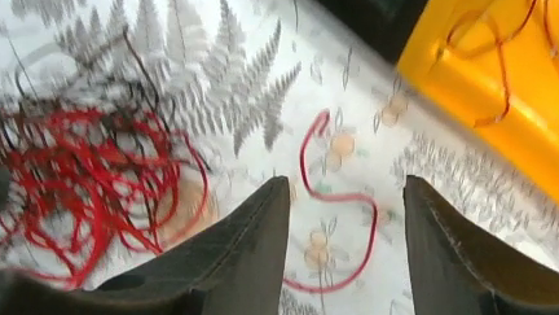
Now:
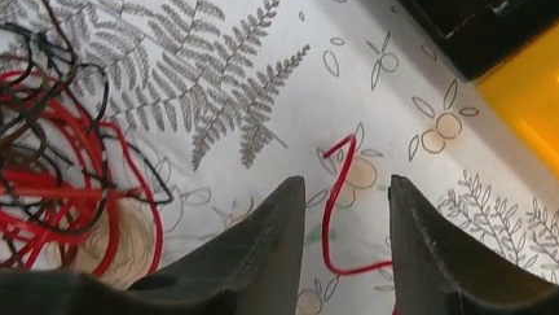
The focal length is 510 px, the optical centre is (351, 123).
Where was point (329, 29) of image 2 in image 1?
[312, 53]
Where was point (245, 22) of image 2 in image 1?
[259, 57]
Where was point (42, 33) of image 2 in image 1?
[138, 83]
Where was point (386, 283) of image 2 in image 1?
[369, 219]
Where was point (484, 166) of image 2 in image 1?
[426, 128]
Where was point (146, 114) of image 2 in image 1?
[204, 125]
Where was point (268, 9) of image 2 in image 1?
[272, 47]
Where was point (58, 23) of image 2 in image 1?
[148, 75]
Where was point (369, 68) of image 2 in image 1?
[340, 74]
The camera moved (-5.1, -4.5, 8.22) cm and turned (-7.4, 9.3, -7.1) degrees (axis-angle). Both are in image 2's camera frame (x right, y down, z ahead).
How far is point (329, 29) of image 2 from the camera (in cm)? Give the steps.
Match in image 1: (312, 53)
Lens distortion: small
With the camera's turn undone = (312, 53) rotated by (7.4, -9.3, 7.1) degrees = (239, -28)
Disparity in x = 239 − 329 = -90 px
Pixels from centre = 239 − 351 = -112 px
Depth = (focal length × move right − pixels from centre × move ahead) / disparity = (510 × (-5.1) − (-112) × 8.22) / (-90) = (-2601 − (-920.64)) / (-90) = -1680.36 / (-90) = 18.7 cm
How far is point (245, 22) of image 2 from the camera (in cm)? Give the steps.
Match in image 1: (259, 57)
Lens distortion: small
With the camera's turn undone = (259, 57) rotated by (7.4, -9.3, 7.1) degrees = (180, -33)
Disparity in x = 180 − 245 = -65 px
Pixels from centre = 180 − 351 = -171 px
Depth = (focal length × move right − pixels from centre × move ahead) / disparity = (510 × (-5.1) − (-171) × 8.22) / (-65) = (-2601 − (-1405.62)) / (-65) = -1195.38 / (-65) = 18.4 cm
